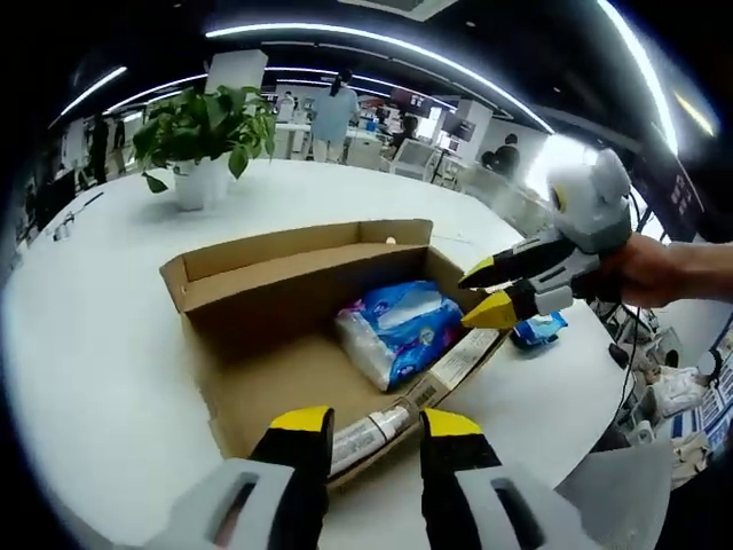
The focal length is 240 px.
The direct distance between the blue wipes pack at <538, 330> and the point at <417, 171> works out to 260.2 centimeters.
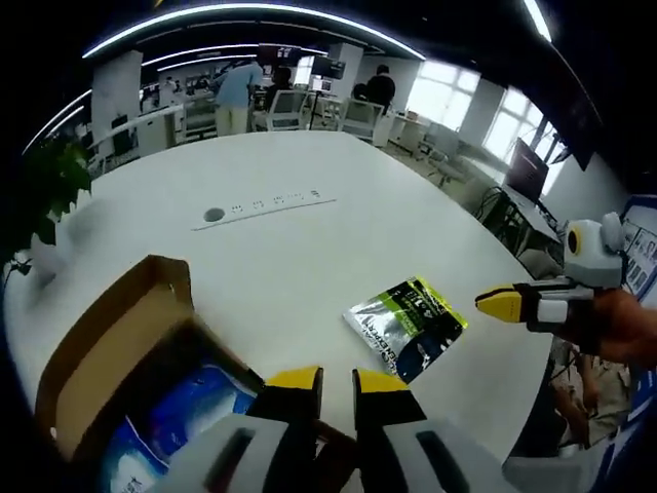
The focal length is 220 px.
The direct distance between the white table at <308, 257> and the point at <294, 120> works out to 243.5 centimeters.
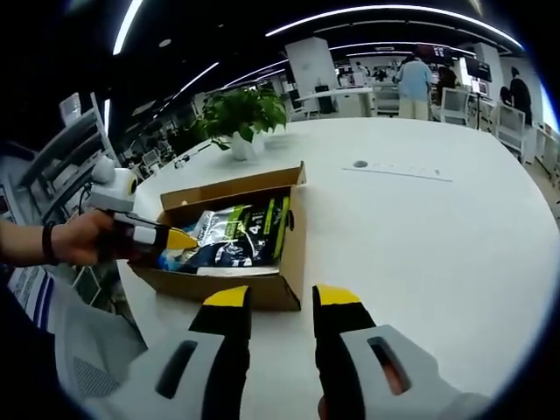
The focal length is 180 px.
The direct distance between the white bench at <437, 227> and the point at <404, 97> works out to 216.7 centimeters.
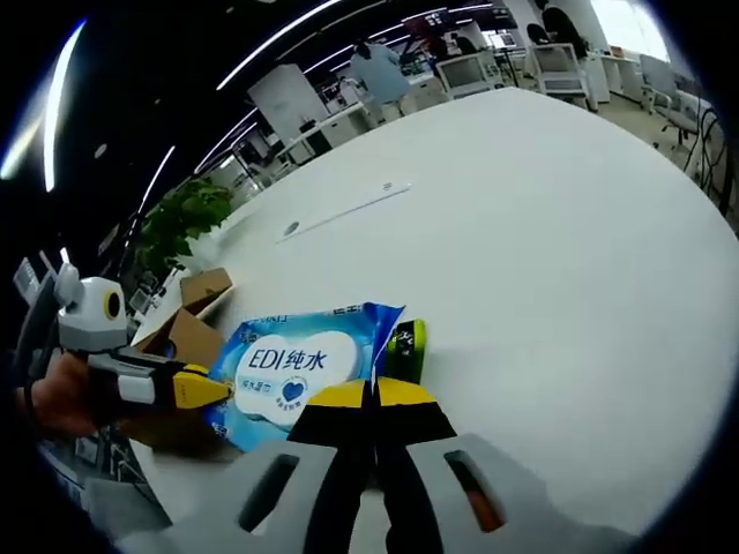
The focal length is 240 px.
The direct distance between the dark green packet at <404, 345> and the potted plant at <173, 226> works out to 71.3 centimeters.
